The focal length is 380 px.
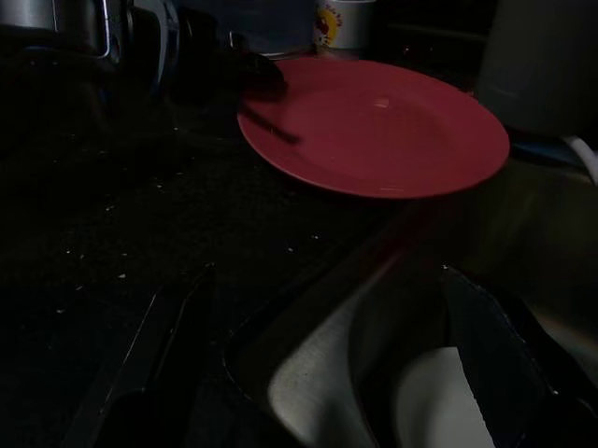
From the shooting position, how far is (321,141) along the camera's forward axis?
0.307 meters

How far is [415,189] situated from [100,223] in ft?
0.657

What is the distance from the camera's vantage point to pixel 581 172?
35.6 cm

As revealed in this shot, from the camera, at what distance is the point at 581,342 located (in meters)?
0.392

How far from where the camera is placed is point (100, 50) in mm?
235

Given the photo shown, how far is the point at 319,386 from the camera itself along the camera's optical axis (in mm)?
176

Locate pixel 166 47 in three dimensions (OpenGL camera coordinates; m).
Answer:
(-0.089, 0.116, -0.252)

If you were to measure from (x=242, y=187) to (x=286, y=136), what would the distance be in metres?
0.067

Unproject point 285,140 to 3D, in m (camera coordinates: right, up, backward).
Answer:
(-0.011, 0.063, -0.301)

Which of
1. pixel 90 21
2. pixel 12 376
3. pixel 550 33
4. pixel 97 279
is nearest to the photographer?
pixel 12 376

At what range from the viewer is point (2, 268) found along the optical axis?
190 millimetres

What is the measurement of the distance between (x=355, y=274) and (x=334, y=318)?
0.114 feet

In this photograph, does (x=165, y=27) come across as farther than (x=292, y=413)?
Yes

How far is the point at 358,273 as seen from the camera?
0.239m

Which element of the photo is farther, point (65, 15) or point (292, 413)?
point (65, 15)

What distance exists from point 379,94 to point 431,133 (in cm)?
6.5

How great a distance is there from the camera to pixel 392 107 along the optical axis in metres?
0.354
